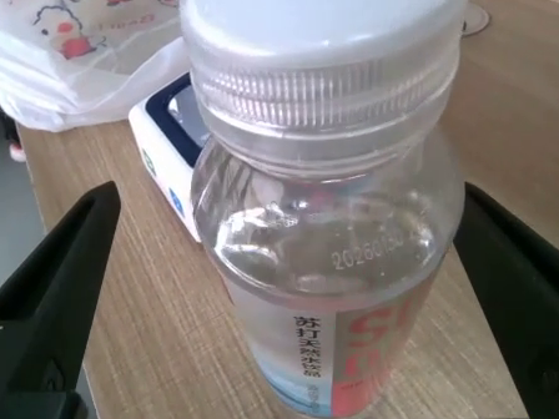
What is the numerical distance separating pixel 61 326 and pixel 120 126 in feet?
0.97

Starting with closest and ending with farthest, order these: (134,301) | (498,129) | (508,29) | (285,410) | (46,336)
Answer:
(46,336), (285,410), (134,301), (498,129), (508,29)

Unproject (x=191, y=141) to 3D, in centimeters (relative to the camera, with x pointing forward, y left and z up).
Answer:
(23.7, 5.2, 4.0)

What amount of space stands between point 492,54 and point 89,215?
0.35 metres

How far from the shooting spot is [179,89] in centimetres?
26.8

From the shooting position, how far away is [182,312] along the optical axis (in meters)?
0.23

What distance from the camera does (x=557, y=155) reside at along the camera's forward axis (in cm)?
27.2

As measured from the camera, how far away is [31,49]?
286mm

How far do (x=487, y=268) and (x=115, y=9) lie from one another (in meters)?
0.50

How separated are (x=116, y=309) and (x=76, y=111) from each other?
0.569ft

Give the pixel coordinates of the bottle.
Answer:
[327, 260]

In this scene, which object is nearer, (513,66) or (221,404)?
(221,404)

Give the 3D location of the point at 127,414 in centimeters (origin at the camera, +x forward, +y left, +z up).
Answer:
(20.4, 7.9, -10.7)

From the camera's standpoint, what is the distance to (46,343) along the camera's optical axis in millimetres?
73

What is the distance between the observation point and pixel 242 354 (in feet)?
0.71

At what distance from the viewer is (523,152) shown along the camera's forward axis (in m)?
0.28

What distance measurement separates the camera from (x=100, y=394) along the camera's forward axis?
21.1 cm

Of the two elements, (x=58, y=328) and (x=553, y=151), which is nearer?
(x=58, y=328)
